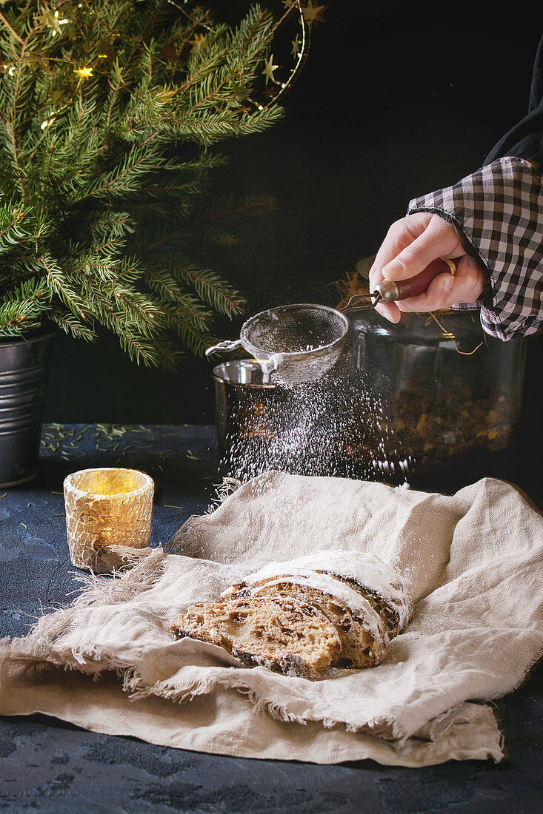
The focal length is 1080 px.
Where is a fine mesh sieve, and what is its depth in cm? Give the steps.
Pixel: (315, 328)
Endpoints: (208, 355), (455, 267)
Size in pixels = √((455 − 208)² + (355 − 267)²) = 262 px
Real size ≈ 22.2 cm
Distance = focal length × real size / size in pixels = 1080 × 22.2 / 262 = 91.5 cm
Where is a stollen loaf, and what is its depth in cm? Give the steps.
Pixel: (301, 600)
Endpoints: (171, 631), (411, 601)
Size in pixels = √((411 − 171)² + (631 − 601)²) = 242 px
Real size ≈ 15.8 cm
Distance = focal length × real size / size in pixels = 1080 × 15.8 / 242 = 70.5 cm
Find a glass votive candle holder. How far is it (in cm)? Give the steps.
Pixel: (107, 511)
Endpoints: (70, 550), (144, 472)
Size in pixels = √((144 − 70)² + (550 − 472)²) = 108 px
Real size ≈ 8.2 cm
Distance = focal length × real size / size in pixels = 1080 × 8.2 / 108 = 82.0 cm
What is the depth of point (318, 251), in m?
1.126
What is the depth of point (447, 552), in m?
0.838
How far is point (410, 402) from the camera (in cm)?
95.6
